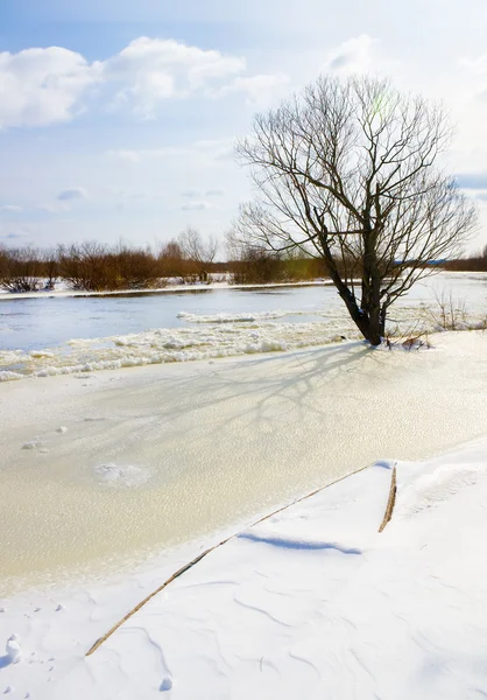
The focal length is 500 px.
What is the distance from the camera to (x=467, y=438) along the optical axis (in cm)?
427

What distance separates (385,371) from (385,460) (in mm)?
3763

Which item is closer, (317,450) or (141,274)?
(317,450)

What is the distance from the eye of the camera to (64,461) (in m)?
3.98

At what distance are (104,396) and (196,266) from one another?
35964 mm

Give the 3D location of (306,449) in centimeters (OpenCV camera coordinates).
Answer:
(53, 83, 414)

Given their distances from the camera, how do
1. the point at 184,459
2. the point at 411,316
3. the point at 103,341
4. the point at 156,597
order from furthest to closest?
the point at 411,316
the point at 103,341
the point at 184,459
the point at 156,597

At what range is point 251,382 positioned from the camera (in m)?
6.43

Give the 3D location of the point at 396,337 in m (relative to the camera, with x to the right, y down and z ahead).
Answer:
(3.04, -0.24, 9.81)

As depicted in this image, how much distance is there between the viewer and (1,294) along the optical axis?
99.2 feet

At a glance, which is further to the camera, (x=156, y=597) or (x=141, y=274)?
(x=141, y=274)

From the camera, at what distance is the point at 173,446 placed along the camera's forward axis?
4.29 metres

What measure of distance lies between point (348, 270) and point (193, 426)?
5.70m

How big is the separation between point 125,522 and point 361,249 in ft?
23.2

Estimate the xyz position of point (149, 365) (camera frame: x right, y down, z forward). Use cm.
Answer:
(-148, 25, 781)

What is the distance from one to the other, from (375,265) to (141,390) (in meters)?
4.87

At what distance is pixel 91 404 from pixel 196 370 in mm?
1983

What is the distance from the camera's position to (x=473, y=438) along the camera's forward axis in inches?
167

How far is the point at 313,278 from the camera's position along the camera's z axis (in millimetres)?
41406

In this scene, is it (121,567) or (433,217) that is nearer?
(121,567)

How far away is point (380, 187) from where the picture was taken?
8266 millimetres

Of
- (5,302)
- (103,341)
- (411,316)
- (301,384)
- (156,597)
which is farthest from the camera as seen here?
(5,302)

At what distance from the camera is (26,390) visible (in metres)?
6.27
